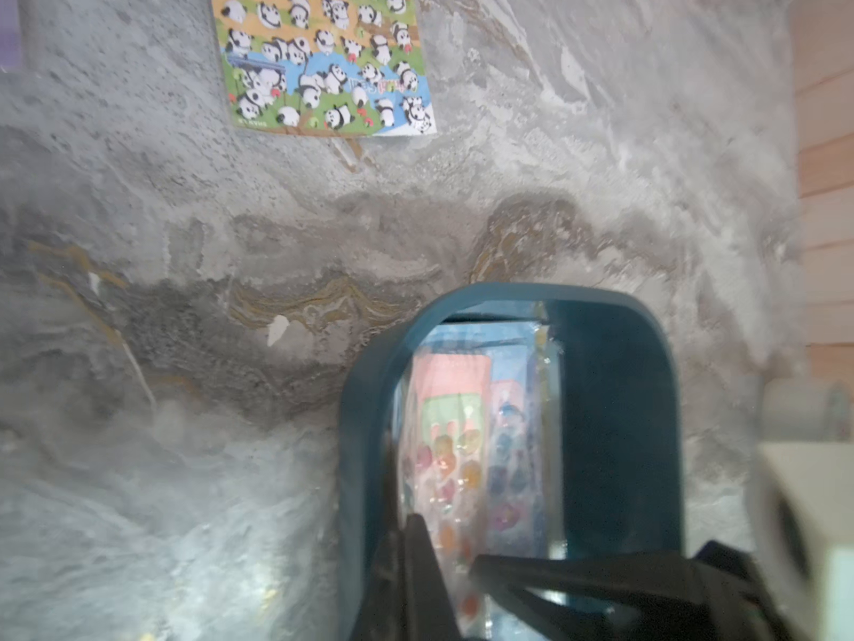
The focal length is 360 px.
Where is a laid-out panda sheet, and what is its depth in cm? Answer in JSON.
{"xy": [323, 63], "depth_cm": 16.2}
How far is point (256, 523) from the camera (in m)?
0.14
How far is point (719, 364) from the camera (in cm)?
32.8
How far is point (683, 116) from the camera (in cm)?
30.6
